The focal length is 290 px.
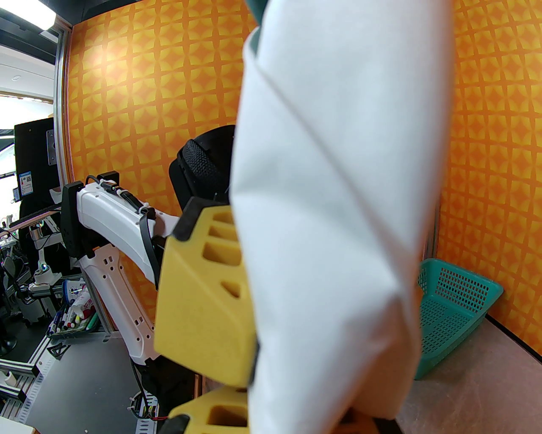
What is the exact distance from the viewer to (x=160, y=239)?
0.268m

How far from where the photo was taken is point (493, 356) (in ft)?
1.415

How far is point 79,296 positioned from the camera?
29.57 inches

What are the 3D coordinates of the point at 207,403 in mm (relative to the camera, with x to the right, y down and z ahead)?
(-18, 46, 65)

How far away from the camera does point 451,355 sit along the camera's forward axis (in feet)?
1.578

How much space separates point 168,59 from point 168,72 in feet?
0.126

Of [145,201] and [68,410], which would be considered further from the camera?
[145,201]

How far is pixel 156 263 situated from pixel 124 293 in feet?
0.593

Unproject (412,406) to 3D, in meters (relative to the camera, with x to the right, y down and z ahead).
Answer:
(0.246, 0.309, 0.390)

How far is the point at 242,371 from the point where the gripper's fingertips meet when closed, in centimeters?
4.3

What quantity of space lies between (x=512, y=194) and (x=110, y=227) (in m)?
0.769

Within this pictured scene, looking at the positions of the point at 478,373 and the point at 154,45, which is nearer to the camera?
the point at 478,373

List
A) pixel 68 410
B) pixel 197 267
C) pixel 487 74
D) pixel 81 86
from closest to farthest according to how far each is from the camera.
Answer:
1. pixel 197 267
2. pixel 68 410
3. pixel 487 74
4. pixel 81 86

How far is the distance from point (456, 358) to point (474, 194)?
41.9cm

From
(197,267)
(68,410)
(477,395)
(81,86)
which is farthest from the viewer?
(81,86)

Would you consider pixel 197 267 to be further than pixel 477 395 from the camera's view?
No

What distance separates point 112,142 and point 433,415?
0.898 metres

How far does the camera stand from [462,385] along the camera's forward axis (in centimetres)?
39.5

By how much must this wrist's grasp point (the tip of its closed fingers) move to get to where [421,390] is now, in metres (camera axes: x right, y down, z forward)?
(0.275, 0.248, 0.329)

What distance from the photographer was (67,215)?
1.019 feet

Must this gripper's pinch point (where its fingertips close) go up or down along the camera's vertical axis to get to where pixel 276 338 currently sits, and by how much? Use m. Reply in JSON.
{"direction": "up", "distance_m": 0.029}

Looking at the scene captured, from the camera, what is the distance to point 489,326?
20.58 inches

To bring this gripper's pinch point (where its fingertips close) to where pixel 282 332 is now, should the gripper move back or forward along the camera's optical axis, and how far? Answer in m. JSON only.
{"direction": "back", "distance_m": 0.039}

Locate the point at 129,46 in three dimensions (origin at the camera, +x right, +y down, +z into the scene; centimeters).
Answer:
(-36.8, -47.2, 51.6)

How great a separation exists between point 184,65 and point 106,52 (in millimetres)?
231

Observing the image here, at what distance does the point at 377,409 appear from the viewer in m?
0.061

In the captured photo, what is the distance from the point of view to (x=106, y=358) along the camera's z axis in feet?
1.909
